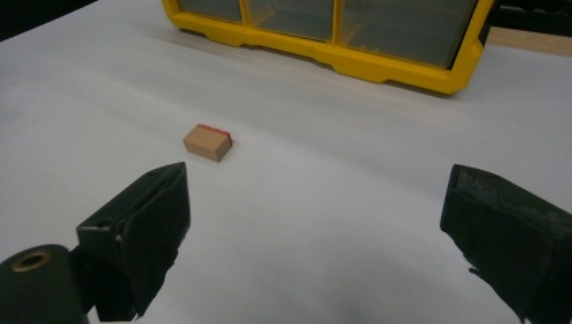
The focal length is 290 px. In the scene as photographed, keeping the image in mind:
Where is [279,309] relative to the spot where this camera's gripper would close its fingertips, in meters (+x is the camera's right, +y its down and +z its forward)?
(-0.012, 0.082, 0.061)

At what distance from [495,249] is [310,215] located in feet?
0.485

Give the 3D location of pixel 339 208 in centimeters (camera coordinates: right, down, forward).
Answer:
(4.0, 3.5, 21.7)

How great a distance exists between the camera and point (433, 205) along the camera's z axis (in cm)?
21.2

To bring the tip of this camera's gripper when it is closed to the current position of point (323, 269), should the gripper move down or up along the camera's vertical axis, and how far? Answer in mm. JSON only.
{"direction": "down", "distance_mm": 62}

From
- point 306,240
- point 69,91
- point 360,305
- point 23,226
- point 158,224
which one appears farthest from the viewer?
point 69,91

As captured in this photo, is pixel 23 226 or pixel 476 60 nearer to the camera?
pixel 23 226

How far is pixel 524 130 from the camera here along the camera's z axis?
25.3cm

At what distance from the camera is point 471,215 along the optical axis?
0.256ft

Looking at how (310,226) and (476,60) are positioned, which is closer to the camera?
(310,226)

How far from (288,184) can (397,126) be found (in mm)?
118

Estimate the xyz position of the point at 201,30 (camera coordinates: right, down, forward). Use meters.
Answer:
(-0.114, -0.179, 0.399)

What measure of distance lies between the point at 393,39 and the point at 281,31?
0.436ft

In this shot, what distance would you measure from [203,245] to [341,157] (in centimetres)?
13.0

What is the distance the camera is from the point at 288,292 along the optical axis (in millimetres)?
180

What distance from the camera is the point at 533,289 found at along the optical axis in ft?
0.205

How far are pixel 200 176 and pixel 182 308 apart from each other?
10.3cm

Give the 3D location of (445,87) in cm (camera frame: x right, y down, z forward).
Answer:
(15.1, -7.0, 27.5)

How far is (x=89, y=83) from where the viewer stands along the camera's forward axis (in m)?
0.356

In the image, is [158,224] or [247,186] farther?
[247,186]

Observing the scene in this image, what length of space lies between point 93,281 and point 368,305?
15.4 cm

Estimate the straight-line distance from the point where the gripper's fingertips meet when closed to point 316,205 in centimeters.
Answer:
11.1

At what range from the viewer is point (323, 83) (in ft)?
1.057

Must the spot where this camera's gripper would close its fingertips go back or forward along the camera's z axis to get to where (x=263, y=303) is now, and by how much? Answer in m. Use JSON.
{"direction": "forward", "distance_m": 0.064}

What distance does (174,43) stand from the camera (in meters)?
0.409

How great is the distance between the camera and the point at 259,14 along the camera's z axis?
34.8 cm

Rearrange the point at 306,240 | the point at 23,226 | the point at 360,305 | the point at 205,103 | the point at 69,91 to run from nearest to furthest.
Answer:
the point at 360,305
the point at 306,240
the point at 23,226
the point at 205,103
the point at 69,91
